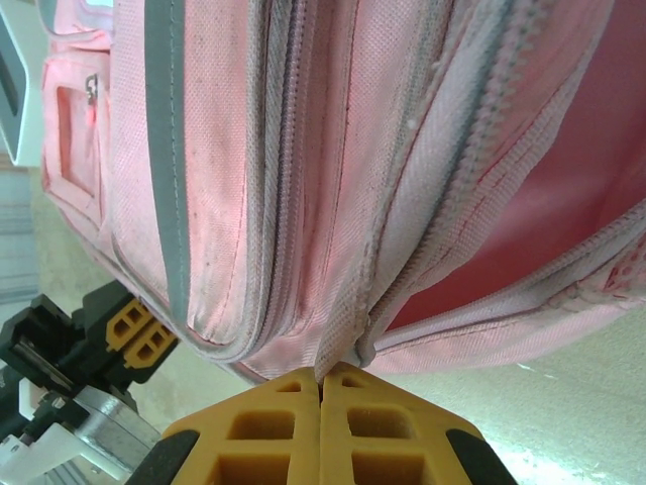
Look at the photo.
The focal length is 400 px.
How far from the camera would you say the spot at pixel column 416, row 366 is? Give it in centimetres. Approximately 18.7 centimetres
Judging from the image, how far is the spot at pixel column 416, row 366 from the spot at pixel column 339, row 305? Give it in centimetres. Approximately 12.1 centimetres
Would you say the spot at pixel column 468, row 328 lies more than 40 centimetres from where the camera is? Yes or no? No
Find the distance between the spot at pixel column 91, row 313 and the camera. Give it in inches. Approximately 10.5 inches
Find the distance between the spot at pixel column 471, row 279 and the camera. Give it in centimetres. Approximately 16.7 centimetres
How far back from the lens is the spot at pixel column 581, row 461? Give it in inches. Approximately 6.0 inches
